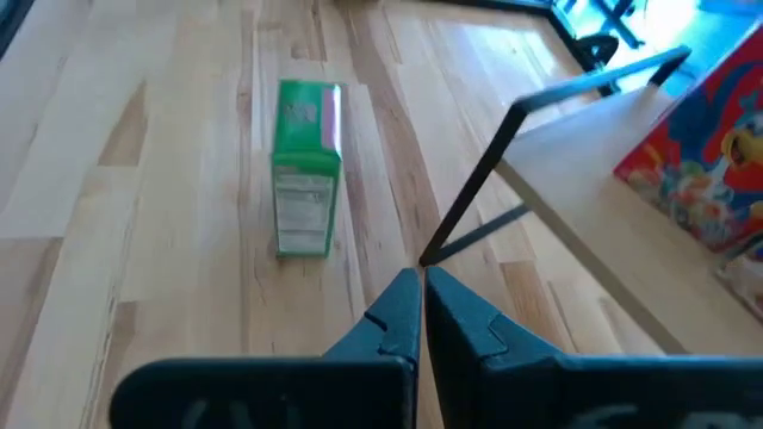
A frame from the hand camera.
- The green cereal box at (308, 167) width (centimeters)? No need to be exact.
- roughly 4 cm
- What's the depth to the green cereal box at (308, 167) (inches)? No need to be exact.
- roughly 9 in
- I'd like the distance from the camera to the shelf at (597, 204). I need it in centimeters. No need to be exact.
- roughly 22 cm
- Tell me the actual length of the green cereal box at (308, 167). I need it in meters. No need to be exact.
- roughly 0.14 m
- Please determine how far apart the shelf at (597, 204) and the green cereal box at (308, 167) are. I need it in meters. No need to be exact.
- roughly 0.17 m
